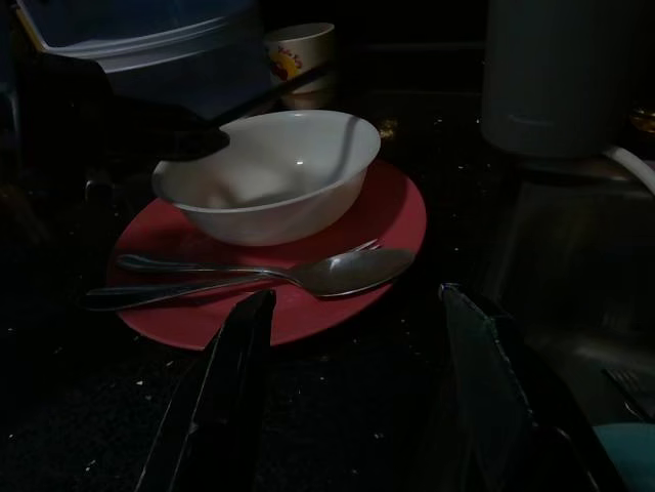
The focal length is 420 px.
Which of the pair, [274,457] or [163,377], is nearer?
[274,457]

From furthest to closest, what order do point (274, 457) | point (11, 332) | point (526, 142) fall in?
point (526, 142) > point (11, 332) > point (274, 457)

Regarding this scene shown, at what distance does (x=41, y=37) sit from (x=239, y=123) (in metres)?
0.234

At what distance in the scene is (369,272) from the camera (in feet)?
0.731

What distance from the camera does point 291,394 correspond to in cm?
19.0

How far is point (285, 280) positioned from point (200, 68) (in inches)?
11.04

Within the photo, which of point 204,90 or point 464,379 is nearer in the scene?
point 464,379

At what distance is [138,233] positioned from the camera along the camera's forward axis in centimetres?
29.7

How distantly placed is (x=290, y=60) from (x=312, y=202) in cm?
27.8

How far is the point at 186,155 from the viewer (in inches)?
9.77

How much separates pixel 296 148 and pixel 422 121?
15.2cm

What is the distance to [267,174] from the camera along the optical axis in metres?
0.330

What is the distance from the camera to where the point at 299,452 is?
0.168 meters

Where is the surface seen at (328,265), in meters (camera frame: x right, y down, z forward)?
(0.001, 0.017, 0.240)

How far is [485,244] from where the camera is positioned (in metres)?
0.268

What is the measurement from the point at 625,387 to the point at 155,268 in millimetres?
270

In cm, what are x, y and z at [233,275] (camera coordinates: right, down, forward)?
(-5.7, 2.3, 25.1)

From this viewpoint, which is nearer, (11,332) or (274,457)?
(274,457)

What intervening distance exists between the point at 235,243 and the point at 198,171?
8.1cm

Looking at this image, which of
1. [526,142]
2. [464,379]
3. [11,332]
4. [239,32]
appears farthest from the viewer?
[239,32]

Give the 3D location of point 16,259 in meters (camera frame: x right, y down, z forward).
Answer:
(-0.240, 0.018, 0.315)

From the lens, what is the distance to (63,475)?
17.5 centimetres

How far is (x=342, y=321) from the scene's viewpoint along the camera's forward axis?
0.200 metres
